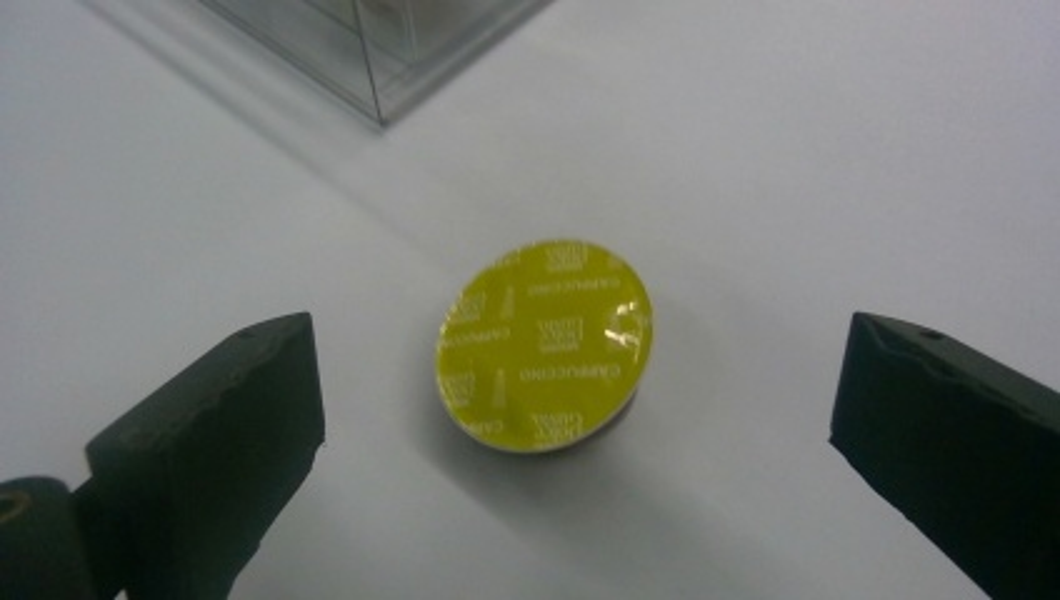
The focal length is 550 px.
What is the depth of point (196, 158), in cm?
18.5
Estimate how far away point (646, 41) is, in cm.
22.6
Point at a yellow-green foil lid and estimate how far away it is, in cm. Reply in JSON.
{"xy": [546, 331], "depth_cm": 12.4}
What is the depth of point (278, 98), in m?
0.200
